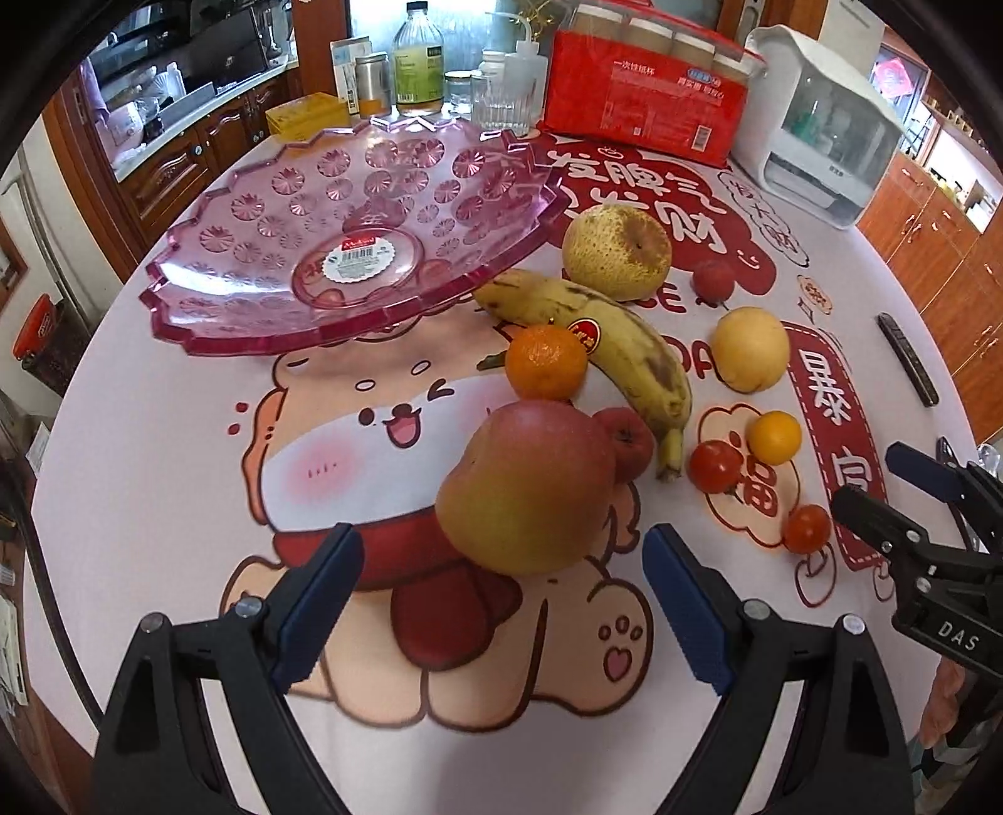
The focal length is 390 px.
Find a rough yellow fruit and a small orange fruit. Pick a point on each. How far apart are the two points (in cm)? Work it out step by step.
Rough yellow fruit: pixel (618, 252), depth ≈ 19.7 cm
Small orange fruit: pixel (545, 360), depth ≈ 17.3 cm
Gap across the image ≈ 8.3 cm
Depth gap = 19.7 − 17.3 = 2.4 cm
Straight-line distance = √(gap across the image² + depth gap²) = √(8.3² + 2.4²) = 8.6 cm
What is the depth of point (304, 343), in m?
0.129
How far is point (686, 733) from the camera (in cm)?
12.3
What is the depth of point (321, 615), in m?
0.080
